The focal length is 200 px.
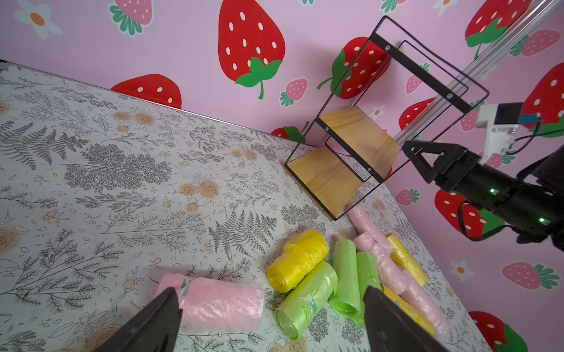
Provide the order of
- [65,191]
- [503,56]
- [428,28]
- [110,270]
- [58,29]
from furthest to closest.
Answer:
[503,56], [428,28], [58,29], [65,191], [110,270]

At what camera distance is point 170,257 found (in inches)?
12.40

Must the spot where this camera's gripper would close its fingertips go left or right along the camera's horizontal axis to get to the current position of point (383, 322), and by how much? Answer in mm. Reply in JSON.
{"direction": "right", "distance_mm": 42}

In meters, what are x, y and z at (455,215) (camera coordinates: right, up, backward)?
(0.601, -0.102, -0.653)

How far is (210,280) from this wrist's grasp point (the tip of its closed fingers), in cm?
21.4

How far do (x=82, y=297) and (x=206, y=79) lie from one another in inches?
18.33

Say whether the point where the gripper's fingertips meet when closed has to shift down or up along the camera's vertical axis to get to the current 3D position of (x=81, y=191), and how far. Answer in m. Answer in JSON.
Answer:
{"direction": "up", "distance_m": 0.038}

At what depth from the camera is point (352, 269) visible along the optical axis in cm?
40.9

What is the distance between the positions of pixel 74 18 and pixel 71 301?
1.507 feet

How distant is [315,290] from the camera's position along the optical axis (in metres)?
0.342

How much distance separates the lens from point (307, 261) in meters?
0.371

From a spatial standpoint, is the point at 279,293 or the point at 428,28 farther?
the point at 428,28

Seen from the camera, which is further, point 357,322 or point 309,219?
point 309,219

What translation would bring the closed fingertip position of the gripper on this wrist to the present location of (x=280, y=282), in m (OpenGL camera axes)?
(0.009, -0.110, -0.245)

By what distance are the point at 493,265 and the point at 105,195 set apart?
38.32 inches

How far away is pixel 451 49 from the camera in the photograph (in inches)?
23.05

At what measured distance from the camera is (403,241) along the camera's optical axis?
2.062 ft

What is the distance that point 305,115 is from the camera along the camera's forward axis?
0.659 m

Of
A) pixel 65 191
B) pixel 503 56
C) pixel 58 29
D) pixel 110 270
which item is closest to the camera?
pixel 110 270

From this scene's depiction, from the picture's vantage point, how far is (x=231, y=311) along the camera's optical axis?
26.2cm

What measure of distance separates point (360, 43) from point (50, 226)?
0.728 meters

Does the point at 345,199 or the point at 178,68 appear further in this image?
the point at 345,199

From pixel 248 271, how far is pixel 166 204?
0.616 feet

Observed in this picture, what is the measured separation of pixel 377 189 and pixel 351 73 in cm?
40.2

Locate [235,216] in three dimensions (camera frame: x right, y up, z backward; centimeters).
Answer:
(-8.2, -6.5, -40.9)

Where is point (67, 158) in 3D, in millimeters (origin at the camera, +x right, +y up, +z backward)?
(-352, 39, -333)

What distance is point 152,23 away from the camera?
40.1 centimetres
